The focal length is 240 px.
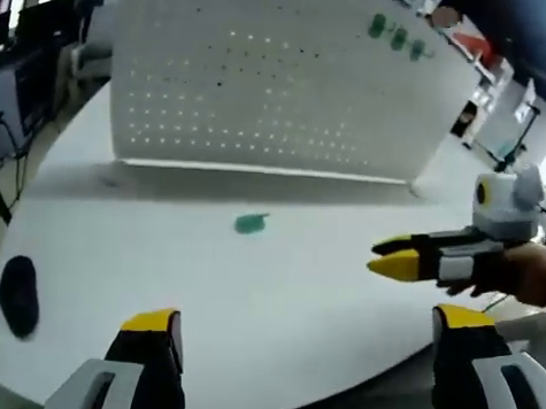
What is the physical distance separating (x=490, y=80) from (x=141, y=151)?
4.975 m

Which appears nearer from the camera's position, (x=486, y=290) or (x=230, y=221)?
(x=486, y=290)

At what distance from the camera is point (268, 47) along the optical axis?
0.953ft

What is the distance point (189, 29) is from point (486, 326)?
391 millimetres

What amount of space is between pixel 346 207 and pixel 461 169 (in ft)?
3.104

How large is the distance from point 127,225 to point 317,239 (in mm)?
284

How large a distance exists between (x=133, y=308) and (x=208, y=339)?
0.295 ft

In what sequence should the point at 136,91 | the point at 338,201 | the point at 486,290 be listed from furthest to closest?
1. the point at 338,201
2. the point at 136,91
3. the point at 486,290

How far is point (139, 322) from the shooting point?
8.2 centimetres

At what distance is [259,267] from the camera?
12.24 inches

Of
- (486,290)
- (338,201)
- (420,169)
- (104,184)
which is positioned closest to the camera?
(486,290)

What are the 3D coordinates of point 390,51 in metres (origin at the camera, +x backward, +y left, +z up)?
(-0.317, -0.189, 0.260)

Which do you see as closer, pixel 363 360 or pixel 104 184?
pixel 363 360

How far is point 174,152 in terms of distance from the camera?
382 millimetres

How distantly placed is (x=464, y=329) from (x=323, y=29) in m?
0.372

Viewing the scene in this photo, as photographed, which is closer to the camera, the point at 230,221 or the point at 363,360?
the point at 363,360

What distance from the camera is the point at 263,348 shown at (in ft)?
0.767

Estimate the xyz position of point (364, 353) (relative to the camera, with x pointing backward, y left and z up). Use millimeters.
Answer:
(-249, -108, -188)

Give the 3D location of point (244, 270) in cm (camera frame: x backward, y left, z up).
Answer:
(-30.1, 3.7, -8.3)

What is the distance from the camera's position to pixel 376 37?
296 millimetres

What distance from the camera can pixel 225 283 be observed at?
0.281m

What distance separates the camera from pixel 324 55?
0.313 metres

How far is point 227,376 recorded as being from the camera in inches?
7.94
